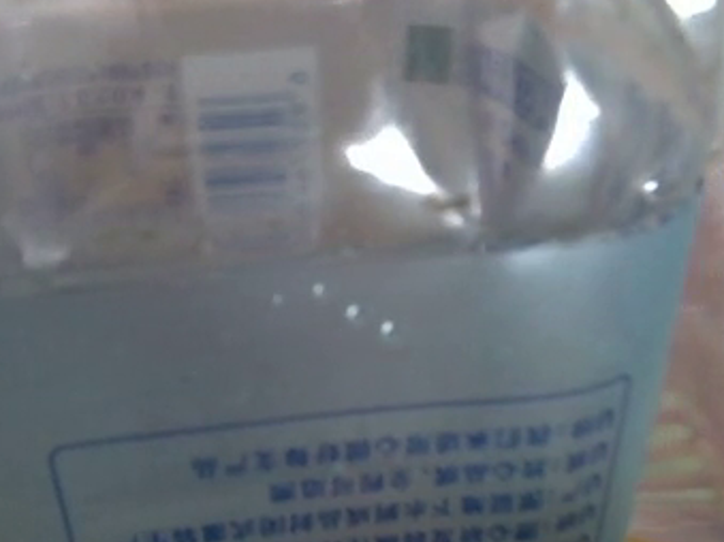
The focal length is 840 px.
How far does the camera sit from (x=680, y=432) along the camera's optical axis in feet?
0.483

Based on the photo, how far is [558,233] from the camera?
0.054 metres

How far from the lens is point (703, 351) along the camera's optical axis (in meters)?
0.142

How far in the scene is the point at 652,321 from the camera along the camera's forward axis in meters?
0.058

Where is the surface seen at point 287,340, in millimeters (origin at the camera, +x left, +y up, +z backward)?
(5, -4, -51)

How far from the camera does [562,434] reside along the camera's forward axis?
0.057 m

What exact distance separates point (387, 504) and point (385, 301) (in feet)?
0.045

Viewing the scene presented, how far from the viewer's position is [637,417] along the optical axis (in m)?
0.060

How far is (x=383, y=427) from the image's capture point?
0.176 feet

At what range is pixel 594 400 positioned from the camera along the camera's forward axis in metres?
0.057

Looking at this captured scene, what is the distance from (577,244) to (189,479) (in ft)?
0.093

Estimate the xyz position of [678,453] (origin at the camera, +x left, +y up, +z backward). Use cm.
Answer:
(-5.3, -3.1, -14.8)

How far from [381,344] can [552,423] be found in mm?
13

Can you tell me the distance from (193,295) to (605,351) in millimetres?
27

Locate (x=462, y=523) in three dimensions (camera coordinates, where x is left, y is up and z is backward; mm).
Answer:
(-7, -17, -57)

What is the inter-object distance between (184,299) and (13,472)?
1.5cm

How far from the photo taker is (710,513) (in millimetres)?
144
